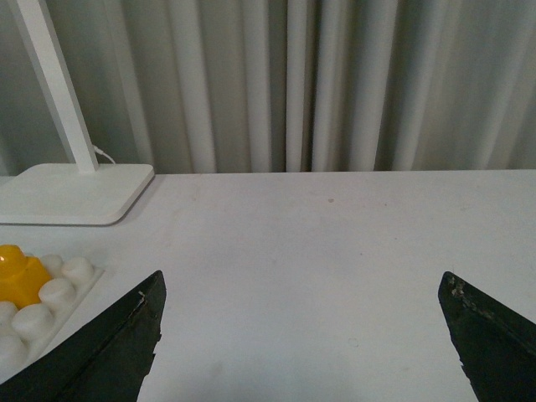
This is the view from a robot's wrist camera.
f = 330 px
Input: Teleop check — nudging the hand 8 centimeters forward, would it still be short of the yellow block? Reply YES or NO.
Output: YES
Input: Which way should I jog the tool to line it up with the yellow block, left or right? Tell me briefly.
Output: Left!
